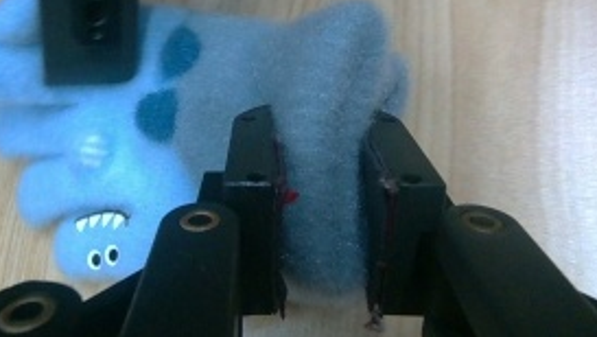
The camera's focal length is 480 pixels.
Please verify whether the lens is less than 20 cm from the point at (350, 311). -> yes
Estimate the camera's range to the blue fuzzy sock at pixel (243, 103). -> 9.7 cm
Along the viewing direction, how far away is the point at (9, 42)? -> 10.0 cm
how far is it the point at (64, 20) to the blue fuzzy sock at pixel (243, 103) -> 4.1 cm
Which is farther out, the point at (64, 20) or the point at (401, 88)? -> the point at (401, 88)
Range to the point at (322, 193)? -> 8.3 cm
